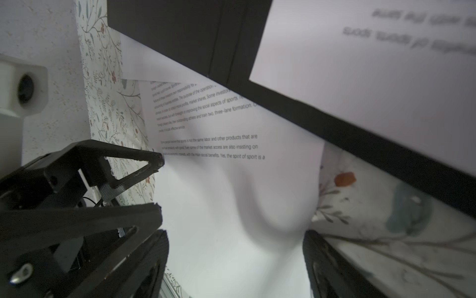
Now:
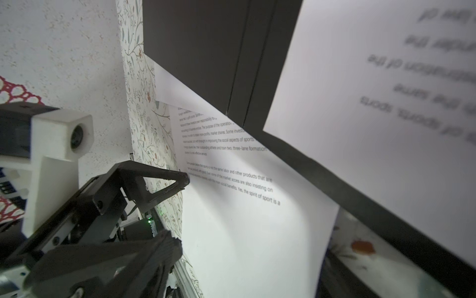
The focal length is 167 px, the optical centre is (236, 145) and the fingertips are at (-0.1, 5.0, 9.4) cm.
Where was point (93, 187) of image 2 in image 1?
[42, 163]
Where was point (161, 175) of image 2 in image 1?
[131, 155]
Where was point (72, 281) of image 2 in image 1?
[20, 250]
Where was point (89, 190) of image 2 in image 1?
[37, 165]
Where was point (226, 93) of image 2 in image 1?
[208, 51]
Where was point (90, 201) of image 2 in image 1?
[40, 175]
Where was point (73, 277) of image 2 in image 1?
[22, 244]
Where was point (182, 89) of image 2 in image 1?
[155, 58]
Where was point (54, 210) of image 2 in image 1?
out of view
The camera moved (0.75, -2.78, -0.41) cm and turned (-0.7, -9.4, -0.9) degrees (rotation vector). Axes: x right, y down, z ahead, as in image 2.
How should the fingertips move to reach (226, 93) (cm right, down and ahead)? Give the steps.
Same point in image 1: (208, 51)
Lens distortion: small
With the camera's turn undone = (208, 51) rotated by (0.7, 9.4, 0.9) degrees = (237, 49)
Parallax in y = 49 − 93 = -44 px
Pixels from centre = 49 − 145 = -96 px
Depth = (focal length × move down − pixels from centre × move ahead) / parallax = (167 × (-2.78) − (-96) × (-0.41)) / (-44) = (-464.26 − 39.36) / (-44) = -503.62 / (-44) = 11.4 cm
Right of the camera ≈ -0.7 cm
Down from the camera ≈ -3.3 cm
From the fingertips = (right, down, depth) − fingertips = (-0.7, -3.3, 11.4) − (-0.1, 5.0, 9.4) = (-0.6, -8.3, 2.0) cm
Between the fingers? no
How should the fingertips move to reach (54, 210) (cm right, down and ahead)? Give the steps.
Same point in image 1: out of view, so can't triangulate
Depth by eye ≈ 13.1 cm
Right of the camera ≈ -14.4 cm
Down from the camera ≈ 4.9 cm
From the fingertips = (right, down, depth) − fingertips = (-14.4, 4.9, 13.1) − (-0.1, 5.0, 9.4) = (-14.3, -0.1, 3.7) cm
Between the fingers? no
